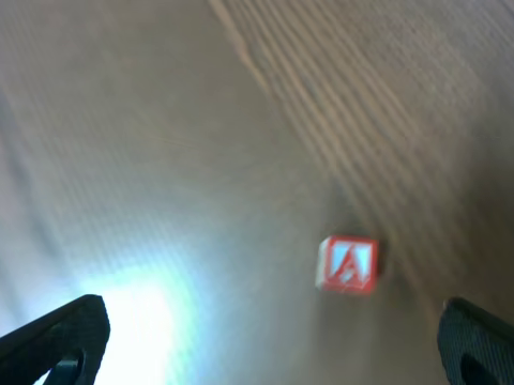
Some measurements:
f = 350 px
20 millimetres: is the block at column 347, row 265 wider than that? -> Yep.
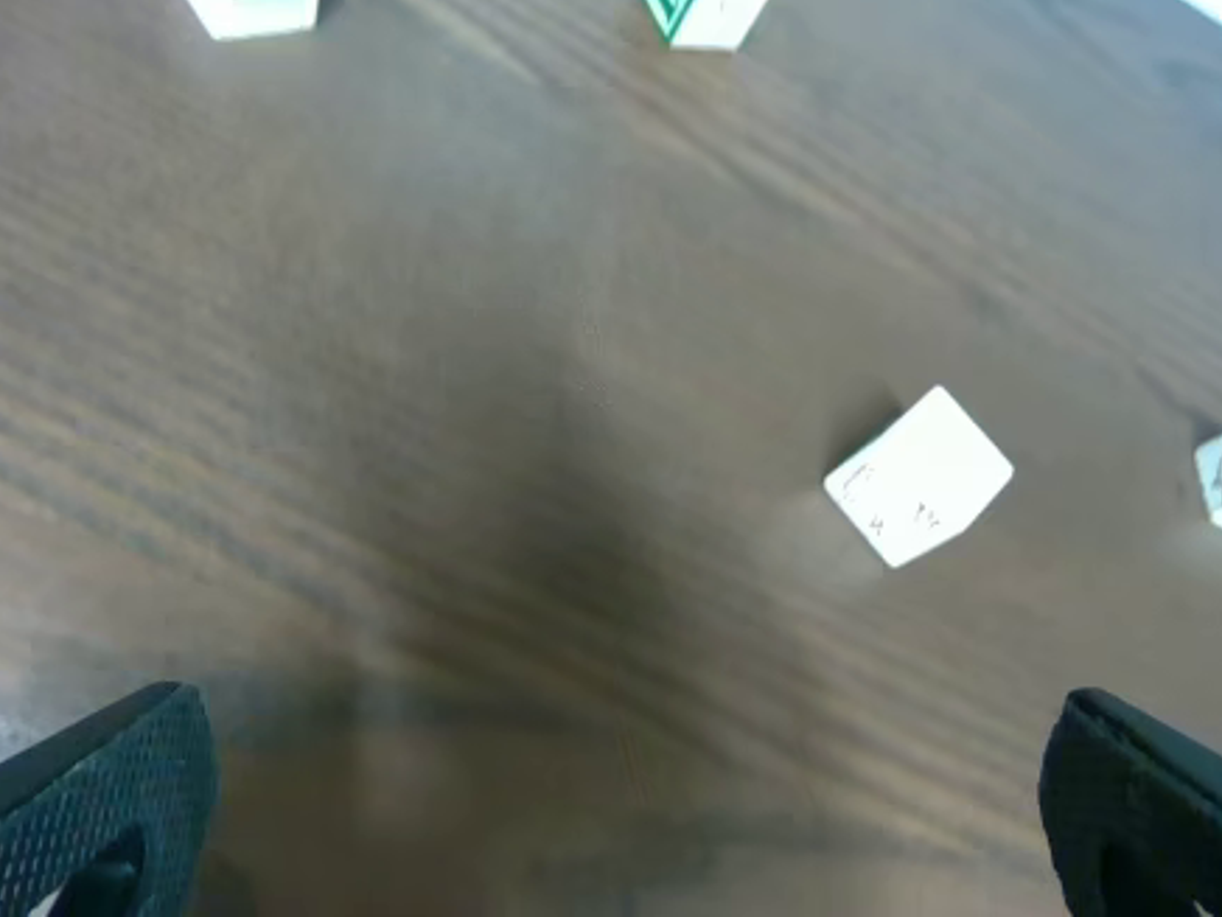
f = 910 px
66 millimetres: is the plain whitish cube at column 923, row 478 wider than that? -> Nope.
